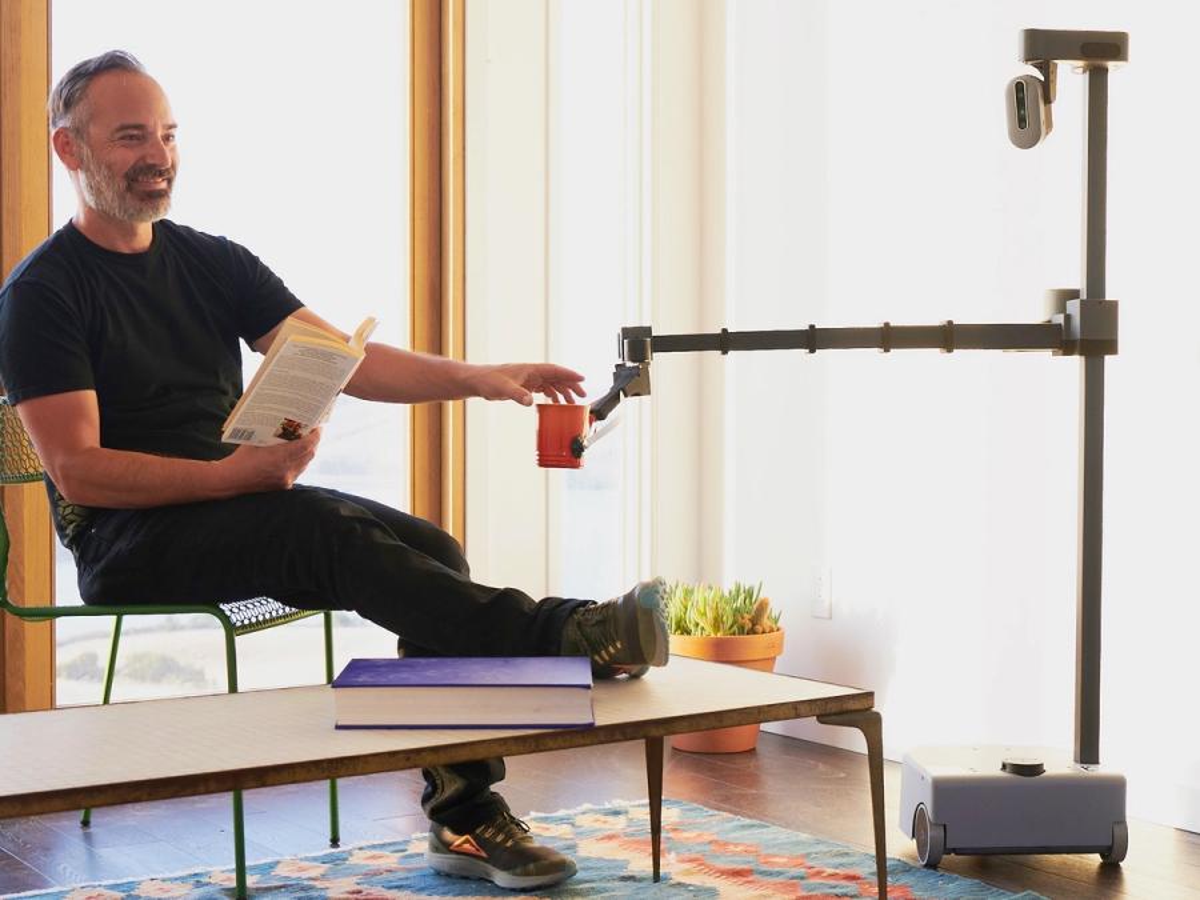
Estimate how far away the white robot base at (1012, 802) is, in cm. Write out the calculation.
Endpoints: (899, 805), (1126, 805)
True size ≈ 35.3 cm
Size in the image = 1126 − 899 = 227 px
Focal length ≈ 1500 px
Distance = focal length × true size / size in the image = 1500 × 35.3 / 227 = 233.3 cm
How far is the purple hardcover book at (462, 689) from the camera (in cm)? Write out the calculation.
Endpoints: (333, 692), (592, 692)
True size ≈ 25.9 cm
Size in the image = 592 − 333 = 259 px
Distance = focal length × true size / size in the image = 1500 × 25.9 / 259 = 150.0 cm
